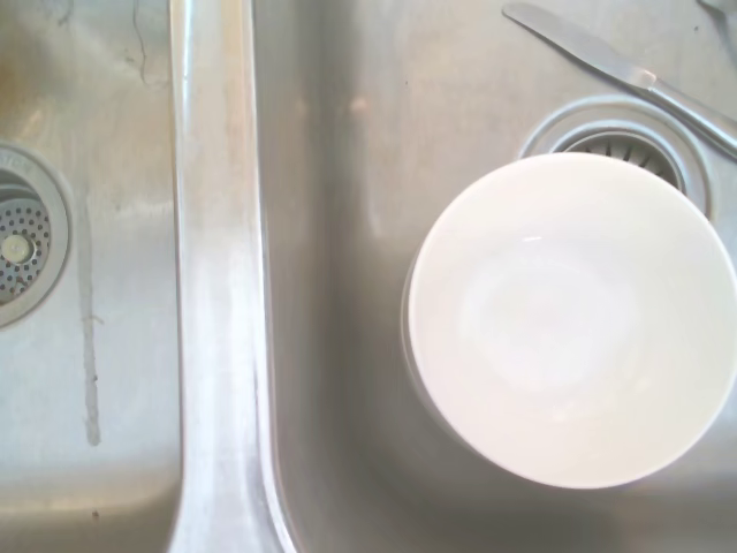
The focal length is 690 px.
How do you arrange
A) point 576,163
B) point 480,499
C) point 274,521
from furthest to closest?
point 480,499 > point 576,163 > point 274,521

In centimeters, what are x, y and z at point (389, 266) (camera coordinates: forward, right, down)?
(42.0, 0.7, -0.8)

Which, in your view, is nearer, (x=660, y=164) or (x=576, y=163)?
(x=576, y=163)

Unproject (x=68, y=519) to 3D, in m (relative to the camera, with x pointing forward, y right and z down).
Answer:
(0.395, -0.176, 0.135)

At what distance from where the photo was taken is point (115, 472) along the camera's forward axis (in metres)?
0.41

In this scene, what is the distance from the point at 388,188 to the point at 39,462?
264 mm

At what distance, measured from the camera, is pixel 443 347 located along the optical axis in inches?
12.86

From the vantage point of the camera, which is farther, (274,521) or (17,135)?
(17,135)

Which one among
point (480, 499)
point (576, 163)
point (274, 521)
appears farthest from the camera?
point (480, 499)

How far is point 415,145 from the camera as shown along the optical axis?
426mm

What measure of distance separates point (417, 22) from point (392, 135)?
7.2 centimetres

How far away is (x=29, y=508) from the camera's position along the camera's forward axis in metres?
0.40

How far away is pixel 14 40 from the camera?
17.45 inches

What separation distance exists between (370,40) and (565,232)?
0.18 m

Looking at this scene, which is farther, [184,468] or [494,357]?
[494,357]

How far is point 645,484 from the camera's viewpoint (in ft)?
1.33

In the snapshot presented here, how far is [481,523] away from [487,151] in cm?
22.1

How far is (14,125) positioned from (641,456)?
0.41 meters

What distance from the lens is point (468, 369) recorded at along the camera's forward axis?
0.33 m

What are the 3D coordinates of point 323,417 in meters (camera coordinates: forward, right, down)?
(0.321, -0.026, 0.064)

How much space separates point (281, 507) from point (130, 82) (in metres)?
0.32

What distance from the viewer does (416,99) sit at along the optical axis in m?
0.43

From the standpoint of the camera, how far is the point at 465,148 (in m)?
0.43
